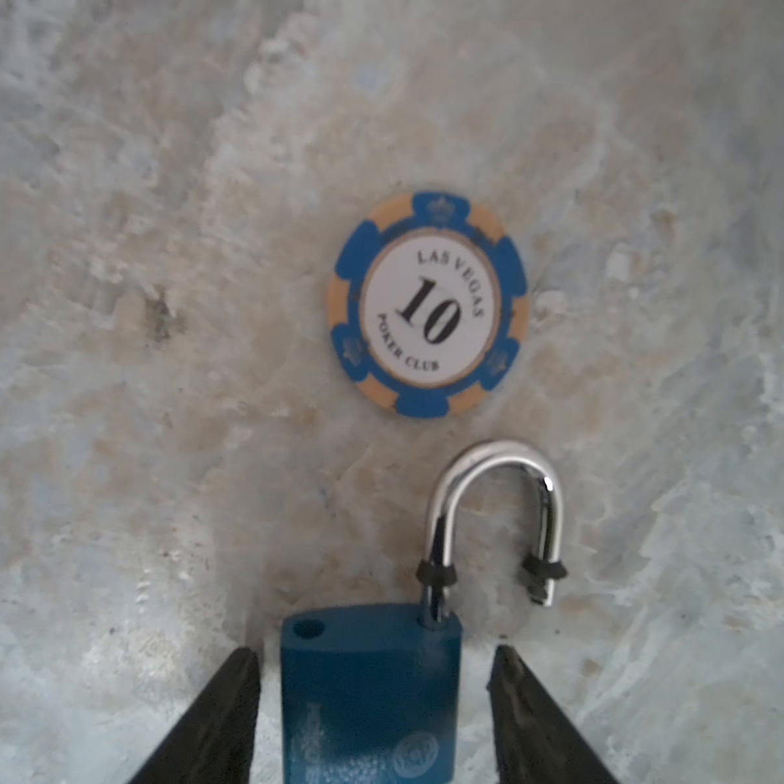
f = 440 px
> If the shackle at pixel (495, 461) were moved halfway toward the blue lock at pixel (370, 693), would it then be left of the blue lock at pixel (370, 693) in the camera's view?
No
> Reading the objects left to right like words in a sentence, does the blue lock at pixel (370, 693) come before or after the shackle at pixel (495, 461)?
Before
